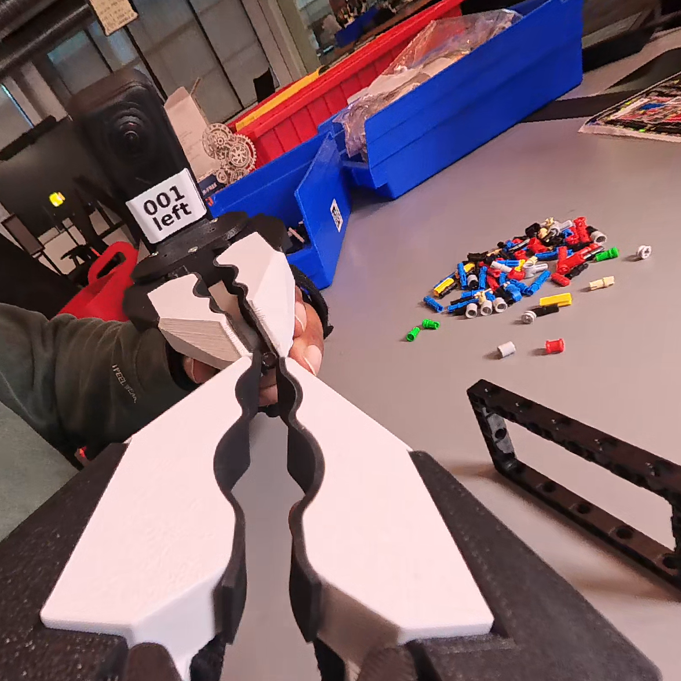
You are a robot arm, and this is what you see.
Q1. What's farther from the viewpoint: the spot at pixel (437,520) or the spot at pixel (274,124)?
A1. The spot at pixel (274,124).

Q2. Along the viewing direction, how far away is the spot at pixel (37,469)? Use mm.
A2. 281 millimetres.

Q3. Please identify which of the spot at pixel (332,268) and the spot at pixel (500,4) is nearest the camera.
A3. The spot at pixel (332,268).

